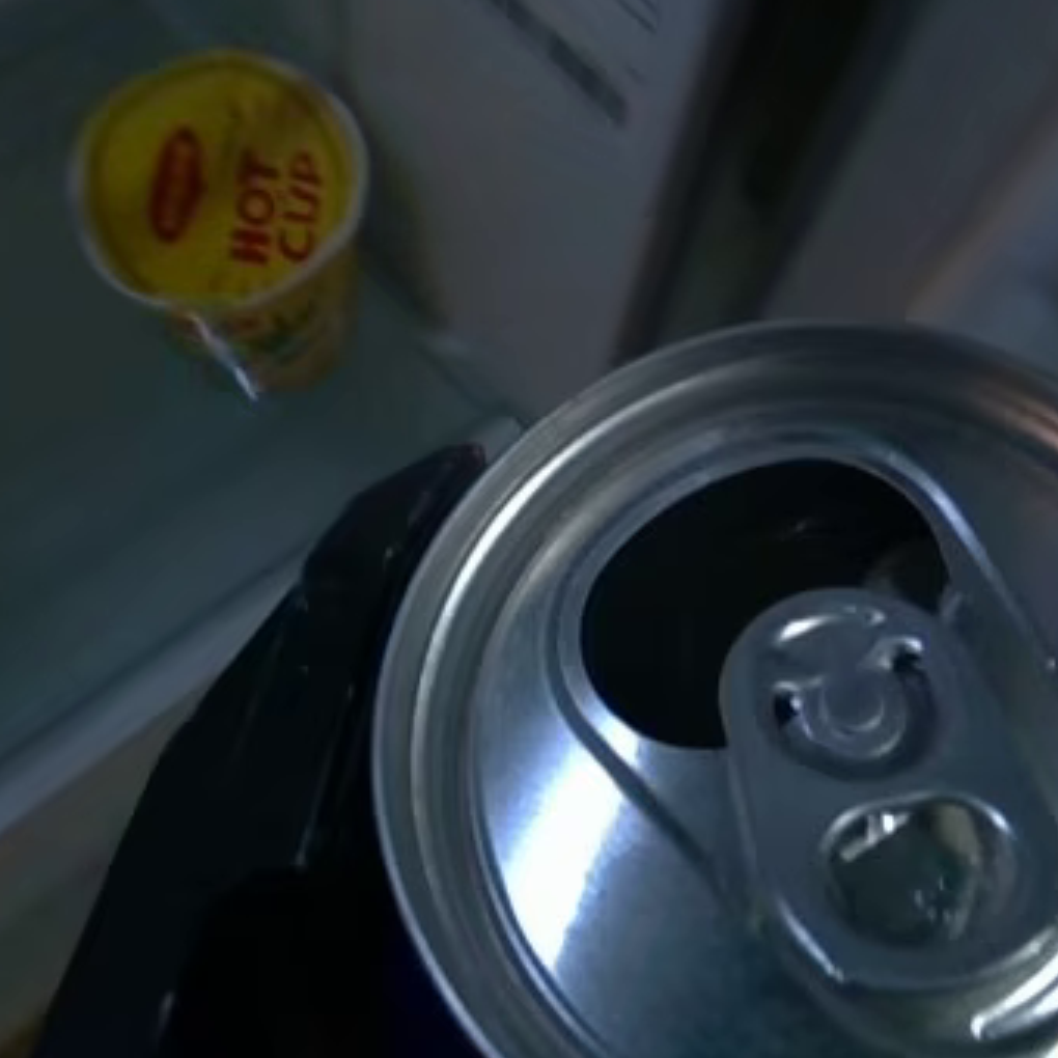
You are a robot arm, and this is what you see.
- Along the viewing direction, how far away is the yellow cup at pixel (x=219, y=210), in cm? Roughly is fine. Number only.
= 42
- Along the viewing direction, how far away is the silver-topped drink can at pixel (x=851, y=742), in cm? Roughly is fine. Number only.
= 7
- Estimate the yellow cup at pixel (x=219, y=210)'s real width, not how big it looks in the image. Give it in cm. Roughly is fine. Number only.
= 10
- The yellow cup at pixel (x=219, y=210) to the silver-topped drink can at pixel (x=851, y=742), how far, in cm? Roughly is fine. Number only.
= 40
